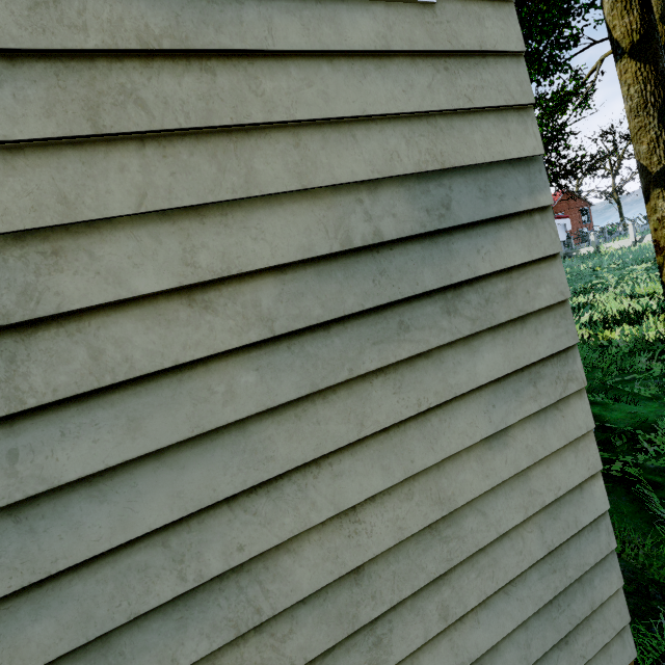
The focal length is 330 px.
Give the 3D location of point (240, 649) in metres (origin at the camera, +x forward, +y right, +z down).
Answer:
(1.21, -0.33, 1.16)

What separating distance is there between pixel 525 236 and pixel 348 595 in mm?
1826

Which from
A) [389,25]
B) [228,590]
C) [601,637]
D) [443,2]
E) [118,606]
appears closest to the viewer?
[118,606]

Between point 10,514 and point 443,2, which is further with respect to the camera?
point 443,2

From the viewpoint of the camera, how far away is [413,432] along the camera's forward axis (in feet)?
4.78

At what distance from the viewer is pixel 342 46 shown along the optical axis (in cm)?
131

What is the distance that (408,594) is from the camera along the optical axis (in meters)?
1.45

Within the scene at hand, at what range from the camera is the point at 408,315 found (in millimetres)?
1441

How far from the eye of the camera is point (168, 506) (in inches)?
43.8

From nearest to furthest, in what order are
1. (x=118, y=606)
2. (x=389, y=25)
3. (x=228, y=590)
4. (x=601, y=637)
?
(x=118, y=606) → (x=228, y=590) → (x=389, y=25) → (x=601, y=637)

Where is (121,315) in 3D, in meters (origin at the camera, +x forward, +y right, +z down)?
(1.07, -0.68, -0.05)

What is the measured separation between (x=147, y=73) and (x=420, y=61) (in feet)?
3.62

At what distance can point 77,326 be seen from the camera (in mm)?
1026

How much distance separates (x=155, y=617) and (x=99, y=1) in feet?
6.52

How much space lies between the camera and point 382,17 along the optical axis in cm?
138

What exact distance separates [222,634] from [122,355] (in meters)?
1.04

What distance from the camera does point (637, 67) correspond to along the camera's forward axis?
699 centimetres

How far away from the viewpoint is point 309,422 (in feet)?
4.22

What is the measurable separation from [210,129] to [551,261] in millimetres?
1712

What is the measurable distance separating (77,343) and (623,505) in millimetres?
5022

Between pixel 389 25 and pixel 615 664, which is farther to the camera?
pixel 615 664

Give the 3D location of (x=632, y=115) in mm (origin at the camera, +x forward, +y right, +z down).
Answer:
(7348, 6624, -4787)

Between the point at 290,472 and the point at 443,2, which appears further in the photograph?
the point at 443,2
